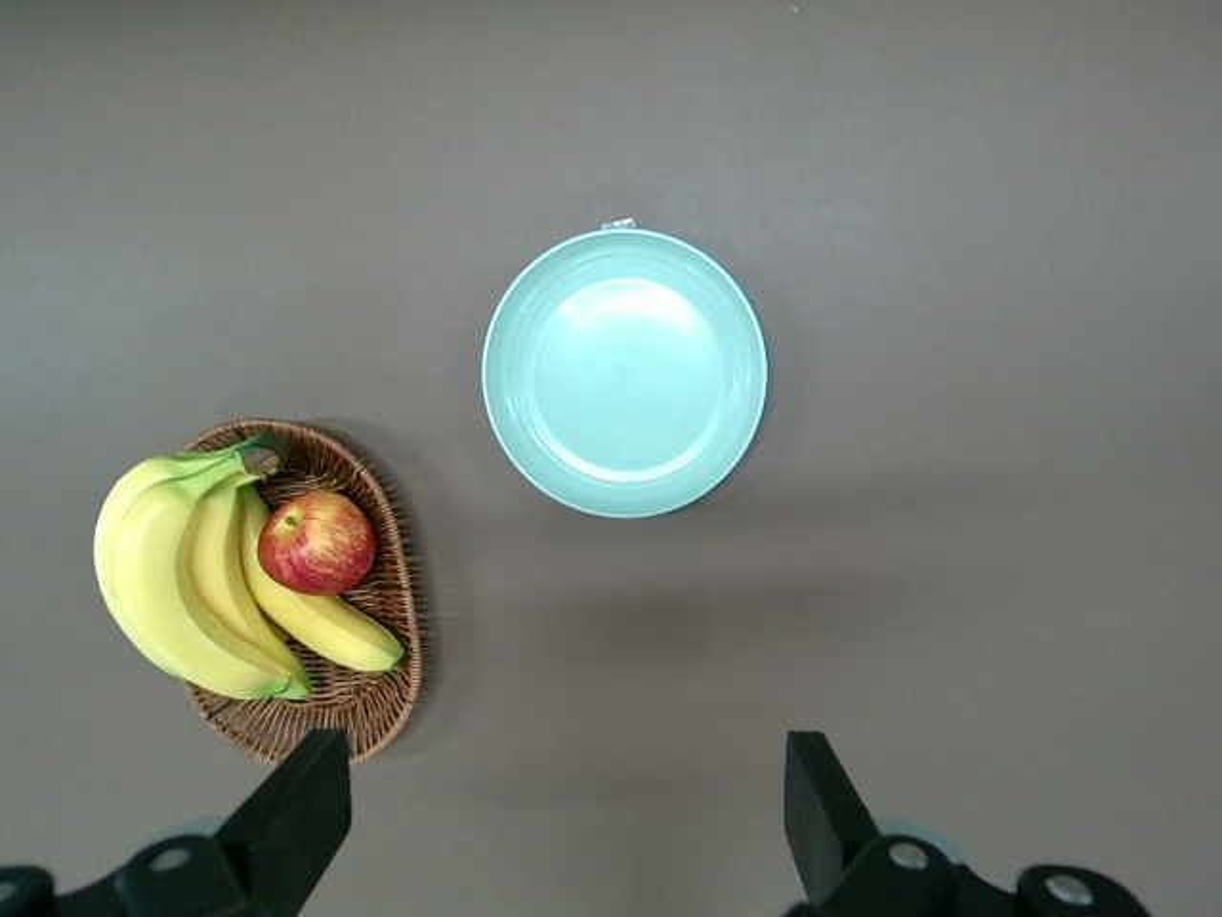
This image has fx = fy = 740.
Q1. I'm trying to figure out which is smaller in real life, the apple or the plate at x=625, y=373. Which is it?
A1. The apple

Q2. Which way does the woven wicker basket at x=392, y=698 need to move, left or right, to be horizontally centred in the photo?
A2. Right

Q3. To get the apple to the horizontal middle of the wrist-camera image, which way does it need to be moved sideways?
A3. Right

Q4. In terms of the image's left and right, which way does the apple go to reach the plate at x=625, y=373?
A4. Right

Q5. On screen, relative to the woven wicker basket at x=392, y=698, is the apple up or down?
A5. Up

